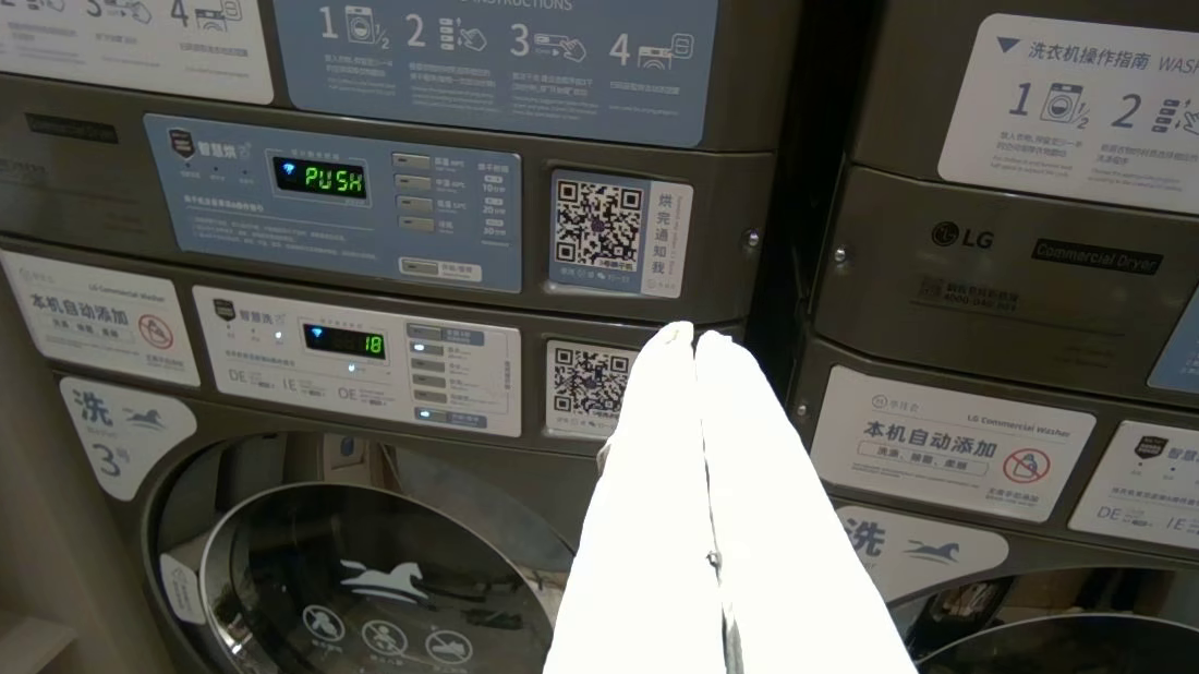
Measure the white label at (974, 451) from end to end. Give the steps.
True size ≈ 19.1 cm
Endpoints: (819, 421), (1070, 470)
Apparent size = √((1070 - 819)² + (470 - 421)²) = 256 px
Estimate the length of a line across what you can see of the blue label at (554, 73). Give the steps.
True size ≈ 28.0 cm
Endpoints: (286, 73), (709, 73)
Apparent size = 709 - 286 = 423 px
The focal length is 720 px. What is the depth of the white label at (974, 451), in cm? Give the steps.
Depth = focal length × true size / apparent size = 720 × 19.1 / 256 = 53.7 cm
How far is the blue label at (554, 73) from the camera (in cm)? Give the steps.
Depth = focal length × true size / apparent size = 720 × 28.0 / 423 = 47.7 cm
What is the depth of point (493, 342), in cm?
57.4
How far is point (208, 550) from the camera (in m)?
0.783
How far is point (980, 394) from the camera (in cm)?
52.9
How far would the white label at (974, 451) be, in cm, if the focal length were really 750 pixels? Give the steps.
Depth = focal length × true size / apparent size = 750 × 19.1 / 256 = 56.0 cm
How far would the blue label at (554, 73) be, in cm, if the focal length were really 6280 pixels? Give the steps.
Depth = focal length × true size / apparent size = 6280 × 28.0 / 423 = 415.7 cm
